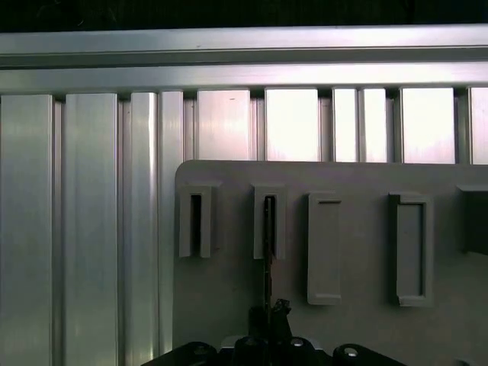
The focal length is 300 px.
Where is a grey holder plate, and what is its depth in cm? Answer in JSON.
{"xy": [377, 271], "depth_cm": 16.7}
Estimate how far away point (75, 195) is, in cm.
17.7
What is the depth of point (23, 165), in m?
0.18
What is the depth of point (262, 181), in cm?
16.7
